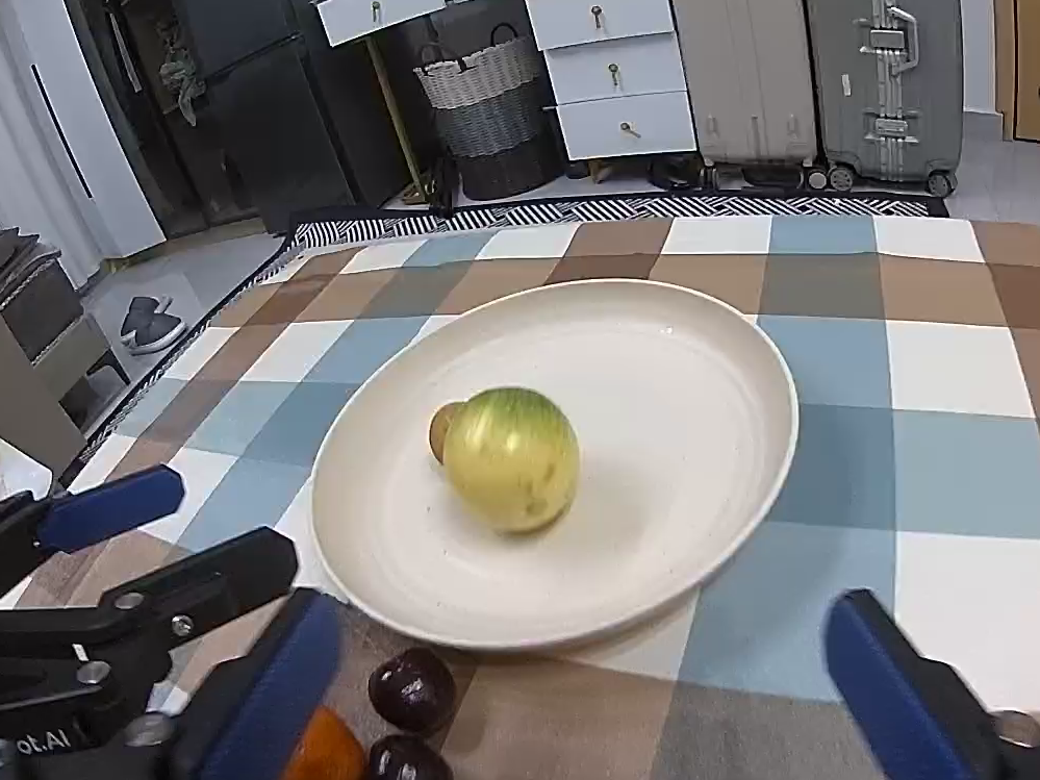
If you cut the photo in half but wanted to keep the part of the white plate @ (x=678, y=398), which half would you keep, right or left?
right
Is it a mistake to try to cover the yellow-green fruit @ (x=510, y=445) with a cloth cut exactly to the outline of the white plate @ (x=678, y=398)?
no
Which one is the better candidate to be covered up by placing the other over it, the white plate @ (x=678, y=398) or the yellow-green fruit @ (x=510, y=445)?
the yellow-green fruit
